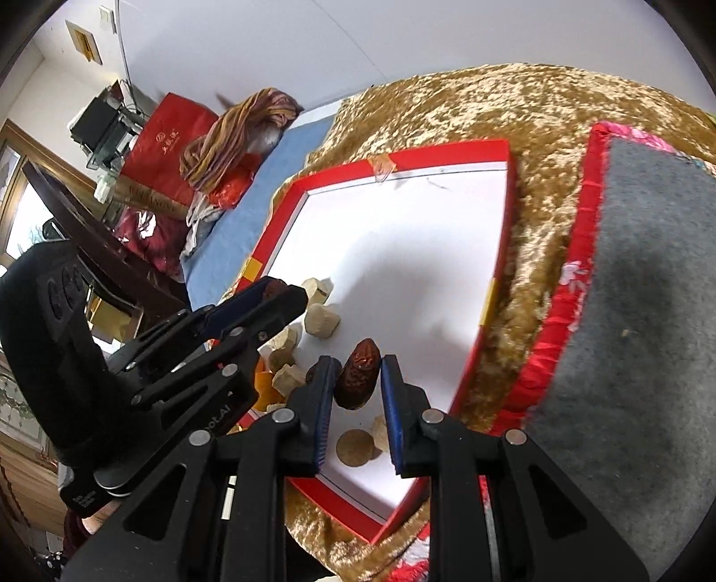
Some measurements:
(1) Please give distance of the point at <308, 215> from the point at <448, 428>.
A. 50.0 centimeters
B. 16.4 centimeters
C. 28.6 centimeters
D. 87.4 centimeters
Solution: C.
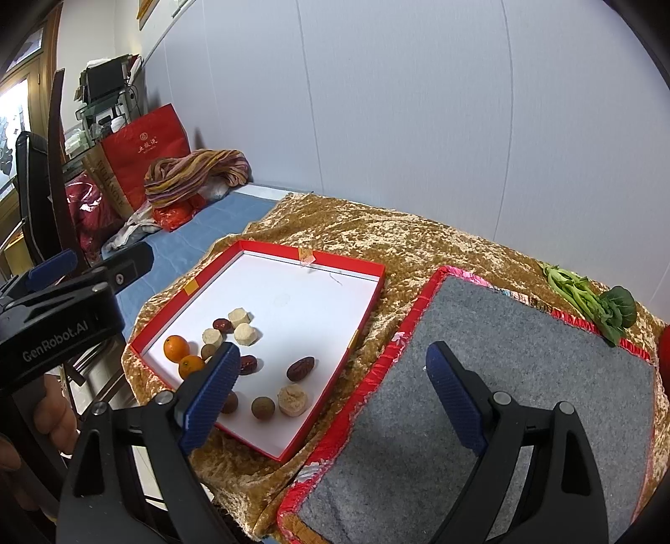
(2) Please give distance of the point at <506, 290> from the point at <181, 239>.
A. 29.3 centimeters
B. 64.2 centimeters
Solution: B.
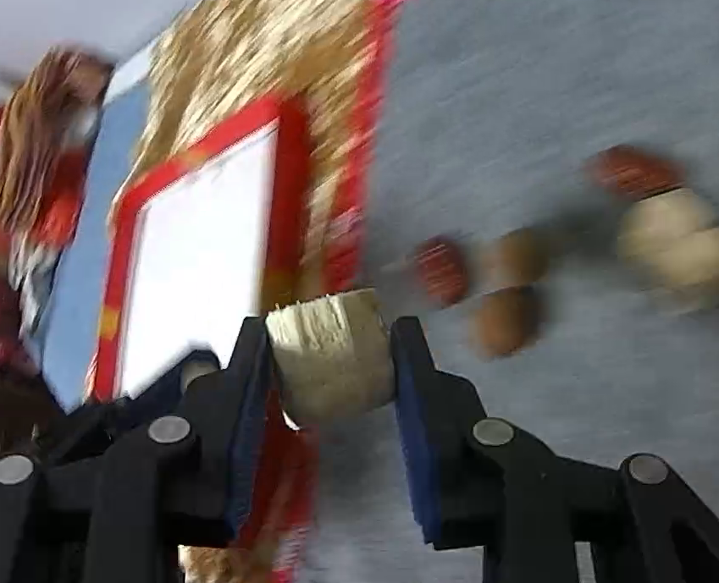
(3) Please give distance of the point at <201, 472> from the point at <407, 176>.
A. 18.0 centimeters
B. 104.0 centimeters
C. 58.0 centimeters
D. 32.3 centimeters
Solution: A.
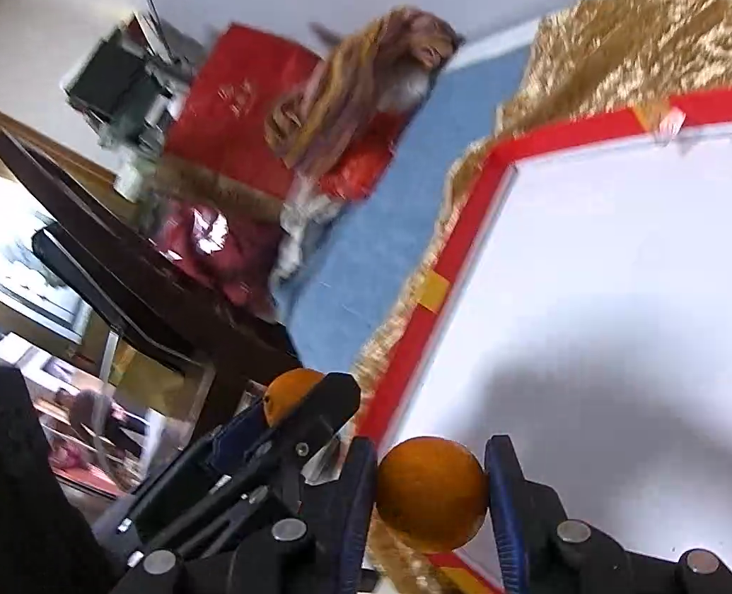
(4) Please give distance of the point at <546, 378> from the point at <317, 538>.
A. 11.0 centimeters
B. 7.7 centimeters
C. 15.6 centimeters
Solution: C.
